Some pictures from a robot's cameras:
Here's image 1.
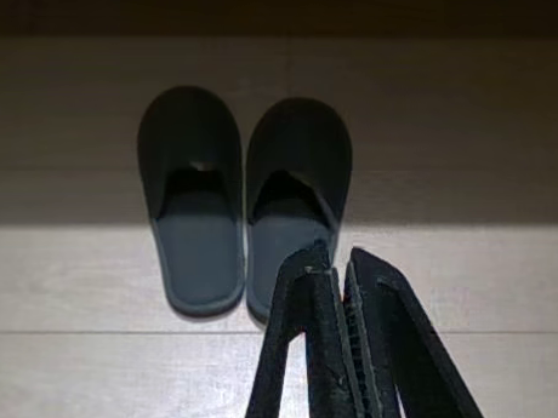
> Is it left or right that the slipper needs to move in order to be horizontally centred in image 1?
right
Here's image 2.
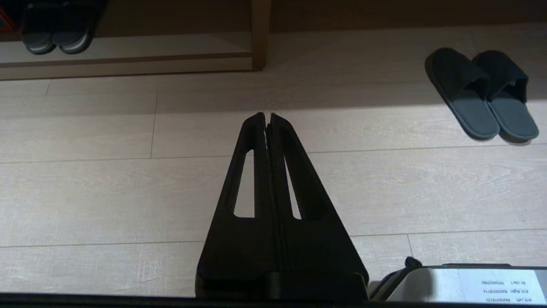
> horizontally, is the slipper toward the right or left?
right
